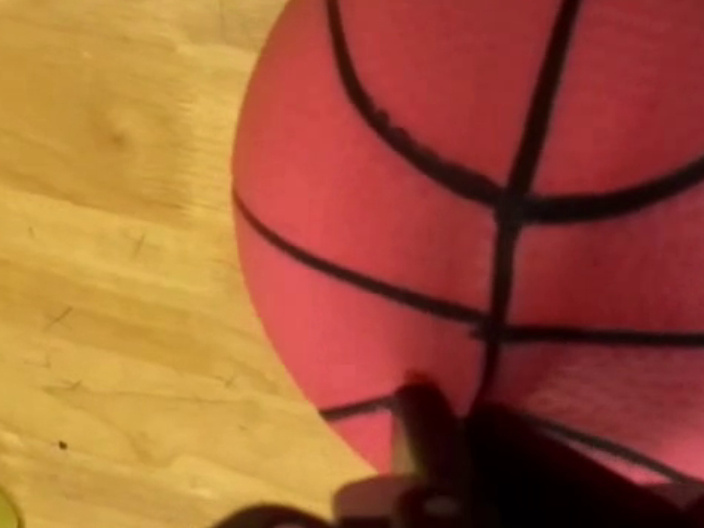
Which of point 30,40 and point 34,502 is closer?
point 30,40

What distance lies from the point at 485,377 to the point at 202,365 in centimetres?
28.0

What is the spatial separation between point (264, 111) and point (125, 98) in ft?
0.621

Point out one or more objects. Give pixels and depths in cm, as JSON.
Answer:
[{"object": "ball", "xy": [603, 141], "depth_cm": 15.3}]

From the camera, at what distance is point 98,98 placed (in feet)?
1.172

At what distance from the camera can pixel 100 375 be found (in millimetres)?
452

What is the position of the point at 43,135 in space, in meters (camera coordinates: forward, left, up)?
(0.373, 0.108, 0.045)

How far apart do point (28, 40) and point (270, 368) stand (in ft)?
0.506

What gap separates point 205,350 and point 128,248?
2.16 inches

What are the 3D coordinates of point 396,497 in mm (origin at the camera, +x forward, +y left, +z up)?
(132, -5, -28)

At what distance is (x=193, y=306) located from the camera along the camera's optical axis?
16.21 inches

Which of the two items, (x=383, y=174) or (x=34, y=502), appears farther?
(x=34, y=502)

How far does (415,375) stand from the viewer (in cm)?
16.9

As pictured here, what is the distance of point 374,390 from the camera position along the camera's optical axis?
17.5 cm

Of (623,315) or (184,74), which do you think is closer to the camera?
(623,315)

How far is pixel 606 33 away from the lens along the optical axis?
6.01 inches

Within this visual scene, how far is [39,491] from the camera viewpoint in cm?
52.4

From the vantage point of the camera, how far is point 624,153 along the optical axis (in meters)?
0.152
